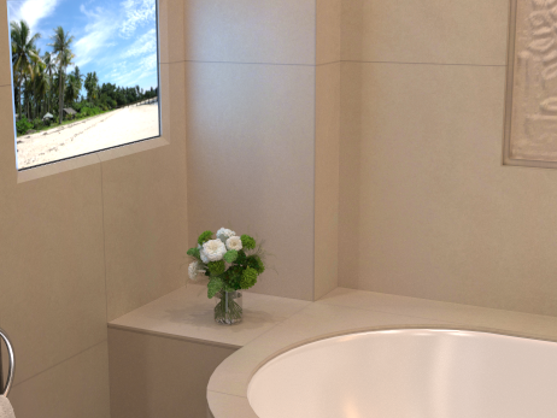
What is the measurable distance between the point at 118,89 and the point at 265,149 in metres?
0.41

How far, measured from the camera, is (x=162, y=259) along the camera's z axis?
276 cm

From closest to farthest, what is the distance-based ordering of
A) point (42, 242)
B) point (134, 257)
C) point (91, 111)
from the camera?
point (42, 242)
point (91, 111)
point (134, 257)

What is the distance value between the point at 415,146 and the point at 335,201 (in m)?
0.26

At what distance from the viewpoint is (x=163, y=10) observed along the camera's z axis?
2669 mm

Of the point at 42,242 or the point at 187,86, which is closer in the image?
the point at 42,242

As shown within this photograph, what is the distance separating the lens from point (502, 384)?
2504 mm

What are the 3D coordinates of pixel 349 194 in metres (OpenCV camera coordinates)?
(0.18, -0.04, 2.80)

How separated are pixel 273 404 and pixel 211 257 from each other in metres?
0.38

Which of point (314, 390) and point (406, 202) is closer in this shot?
point (314, 390)

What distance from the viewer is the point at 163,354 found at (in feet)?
8.22

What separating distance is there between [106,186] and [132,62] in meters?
0.32

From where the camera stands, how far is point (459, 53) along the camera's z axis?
2.60 m

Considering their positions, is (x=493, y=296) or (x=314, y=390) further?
(x=493, y=296)

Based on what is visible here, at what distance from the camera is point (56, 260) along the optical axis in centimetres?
236

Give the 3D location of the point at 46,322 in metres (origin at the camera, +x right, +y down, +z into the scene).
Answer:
(-0.51, 0.25, 2.35)

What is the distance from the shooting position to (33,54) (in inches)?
88.8

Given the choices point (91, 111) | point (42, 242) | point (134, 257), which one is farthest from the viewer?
point (134, 257)

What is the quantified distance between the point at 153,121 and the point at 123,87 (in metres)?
0.16

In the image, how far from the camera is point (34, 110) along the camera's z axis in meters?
2.28

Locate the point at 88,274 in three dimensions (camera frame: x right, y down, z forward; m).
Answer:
(-0.44, 0.15, 2.48)

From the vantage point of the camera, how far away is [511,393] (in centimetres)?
249

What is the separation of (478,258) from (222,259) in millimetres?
647
